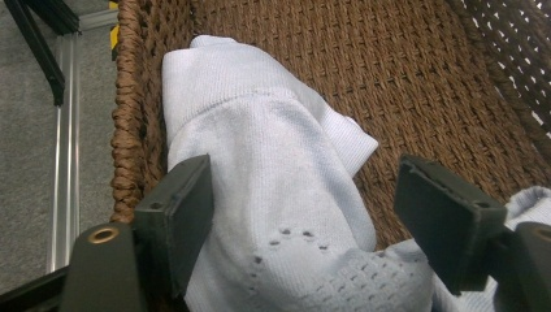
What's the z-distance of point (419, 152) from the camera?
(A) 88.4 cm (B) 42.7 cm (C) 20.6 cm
(C)
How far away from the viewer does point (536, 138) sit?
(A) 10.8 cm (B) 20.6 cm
(B)
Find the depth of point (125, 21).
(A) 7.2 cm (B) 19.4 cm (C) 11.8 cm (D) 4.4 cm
(C)
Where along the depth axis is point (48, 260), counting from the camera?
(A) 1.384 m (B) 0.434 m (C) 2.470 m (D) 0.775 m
(D)
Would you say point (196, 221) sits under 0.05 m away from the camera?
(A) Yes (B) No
(B)
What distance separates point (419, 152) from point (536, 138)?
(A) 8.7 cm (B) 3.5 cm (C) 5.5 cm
(A)
